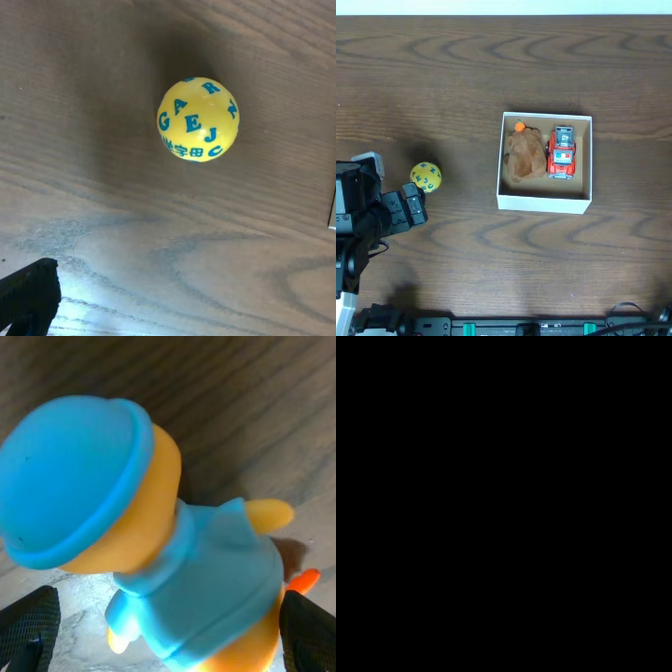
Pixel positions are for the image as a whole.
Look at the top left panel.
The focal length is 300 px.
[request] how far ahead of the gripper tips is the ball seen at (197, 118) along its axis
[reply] 0.136 meters.
